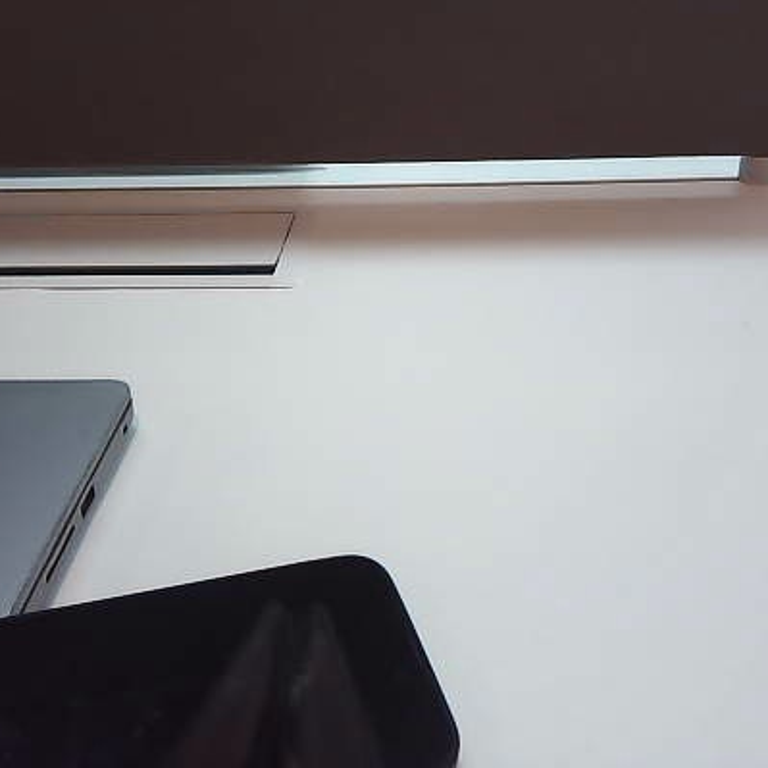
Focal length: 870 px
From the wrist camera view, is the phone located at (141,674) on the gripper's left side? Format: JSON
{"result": true}
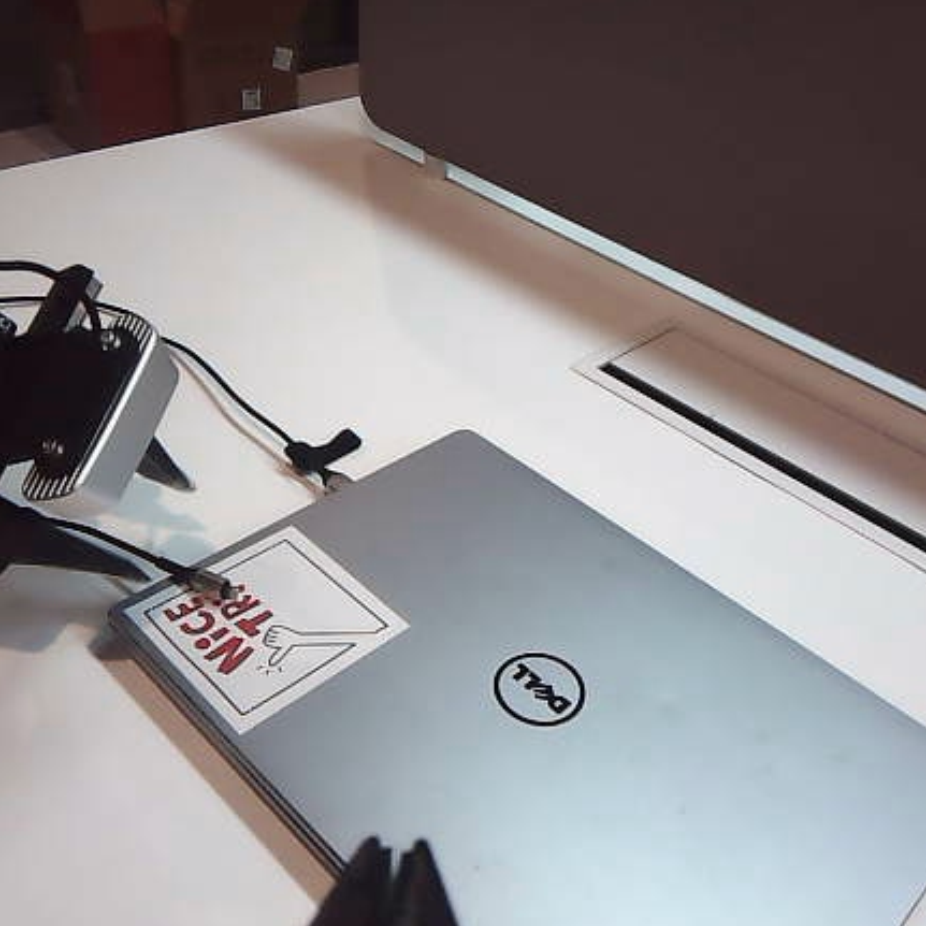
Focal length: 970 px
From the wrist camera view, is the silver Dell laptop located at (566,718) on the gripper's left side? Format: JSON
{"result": false}
